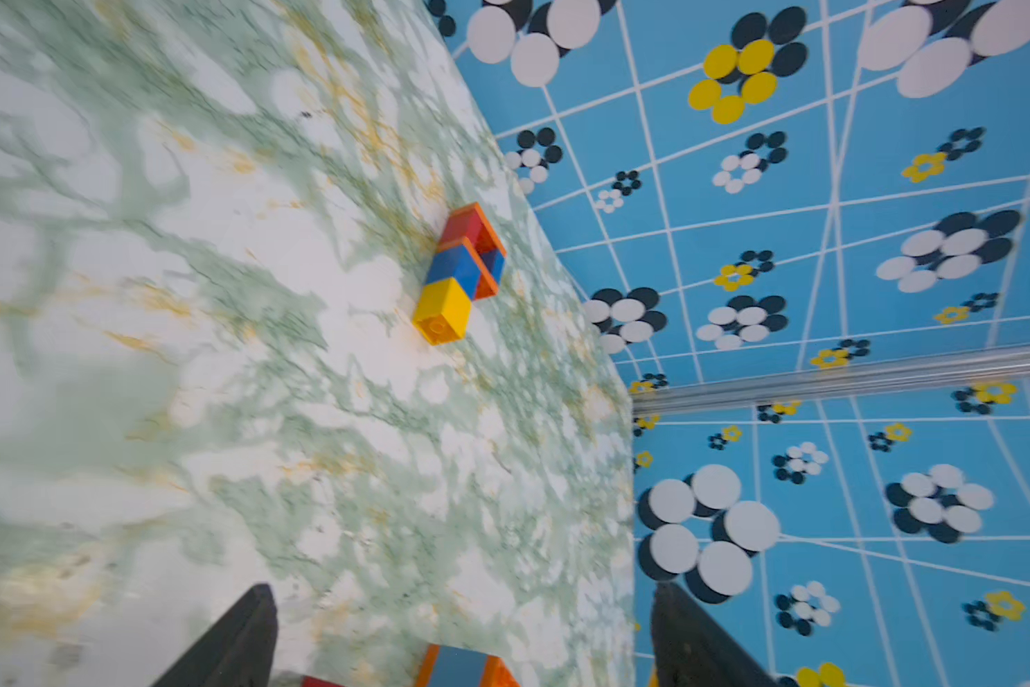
Q: Before I pick it up, is the yellow lego brick seen at (444, 301) wider than 0.07 meters? True or false?
A: False.
